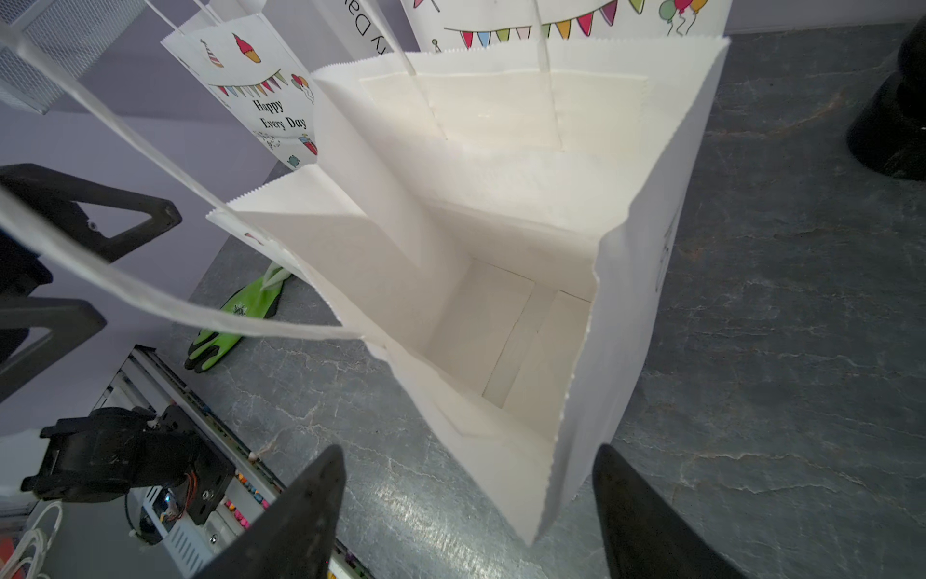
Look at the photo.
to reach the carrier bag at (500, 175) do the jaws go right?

Yep

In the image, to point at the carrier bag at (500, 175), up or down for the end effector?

Should be up.

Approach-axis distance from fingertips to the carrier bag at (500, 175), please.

154 millimeters.

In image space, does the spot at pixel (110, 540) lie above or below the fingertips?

In the frame, the spot at pixel (110, 540) is below the fingertips.

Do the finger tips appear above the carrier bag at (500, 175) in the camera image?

Nope.

